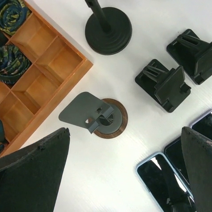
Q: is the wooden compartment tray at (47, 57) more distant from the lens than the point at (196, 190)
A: Yes
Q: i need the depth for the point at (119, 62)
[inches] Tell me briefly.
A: About 17.7 in.
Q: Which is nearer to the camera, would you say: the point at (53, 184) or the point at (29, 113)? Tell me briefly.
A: the point at (53, 184)
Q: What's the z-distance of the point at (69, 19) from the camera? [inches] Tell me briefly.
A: Approximately 19.1 in.
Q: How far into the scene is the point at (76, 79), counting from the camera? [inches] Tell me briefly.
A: 17.9 in or so.
